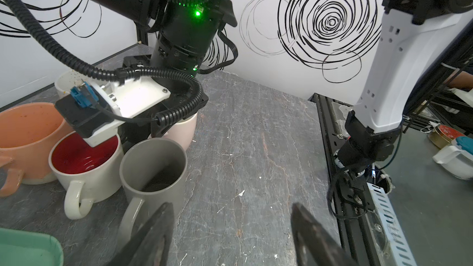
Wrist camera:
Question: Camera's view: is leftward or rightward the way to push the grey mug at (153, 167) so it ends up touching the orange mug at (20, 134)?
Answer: Leftward

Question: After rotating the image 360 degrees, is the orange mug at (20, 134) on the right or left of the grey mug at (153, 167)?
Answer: Left

